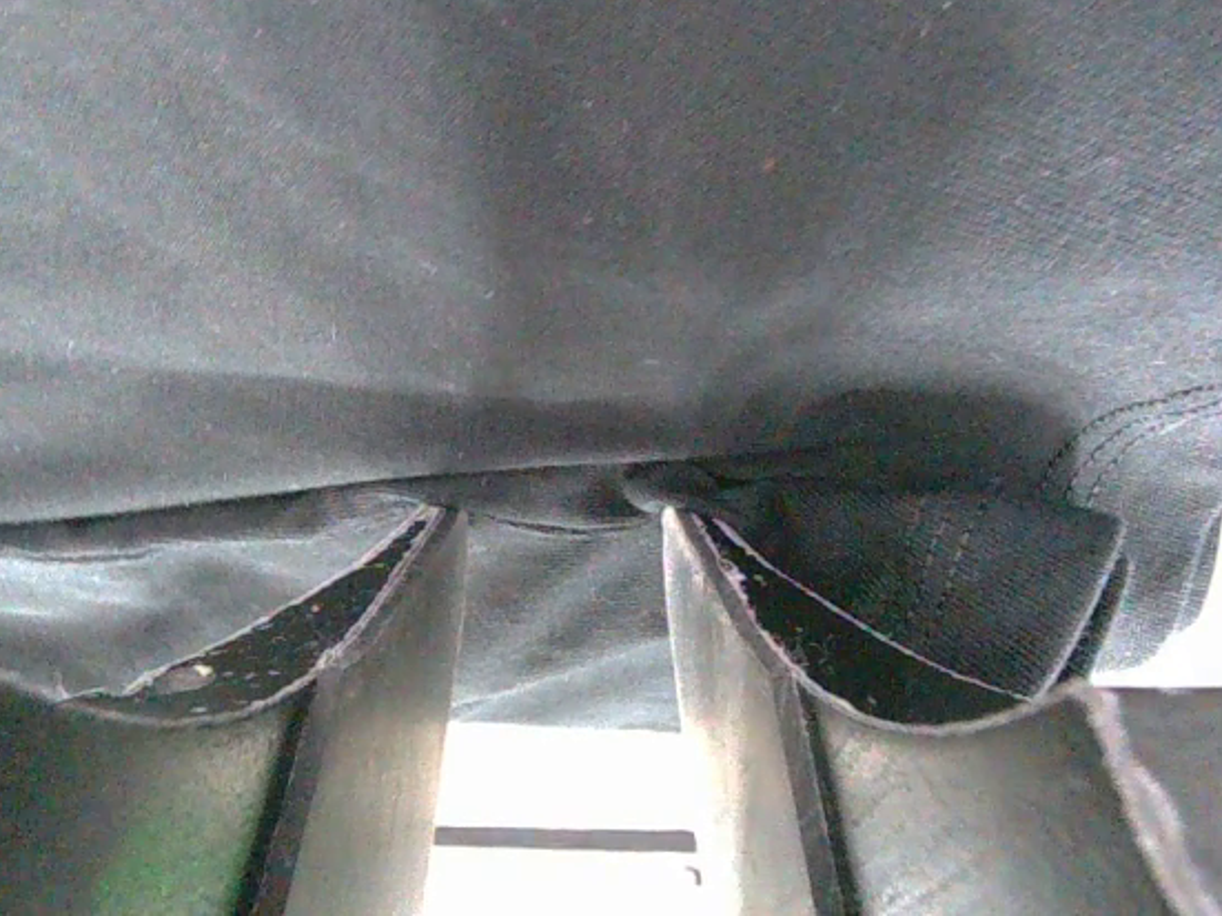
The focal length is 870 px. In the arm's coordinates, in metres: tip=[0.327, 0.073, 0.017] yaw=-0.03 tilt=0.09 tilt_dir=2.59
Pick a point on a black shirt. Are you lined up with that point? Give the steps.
Black shirt: at (546, 138)
Going straight down, the gripper lands at: (565, 508)
Offset right in the picture ≈ -0.002 m
Offset up in the picture ≈ 0.071 m
Picture right, in the arm's axes = (cos(yaw), sin(yaw)) = (cos(-0.03), sin(-0.03)) = (1.000, -0.030)
Picture up, in the arm's axes = (-sin(yaw), cos(yaw)) = (0.030, 1.000)
Move = offset right × picture right + offset up × picture up = -0.002 × (1.000, -0.030) + 0.071 × (0.030, 1.000) = (0.000, 0.071) m
Goal = tip + move = (0.327, 0.073) + (0.000, 0.071) = (0.327, 0.144) m
Distance to move = √(0.000² + 0.071²) = 0.071 m
Lined up (within 0.02 m)? 0.071 ≥ 0.02, so no
